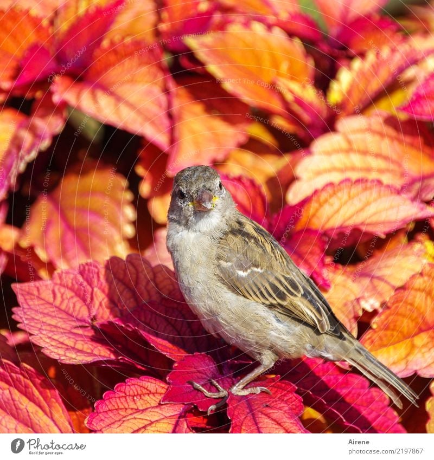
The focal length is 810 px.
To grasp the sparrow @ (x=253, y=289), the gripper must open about 7.1 cm.
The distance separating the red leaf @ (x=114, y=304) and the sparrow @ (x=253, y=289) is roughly 6.1 cm.
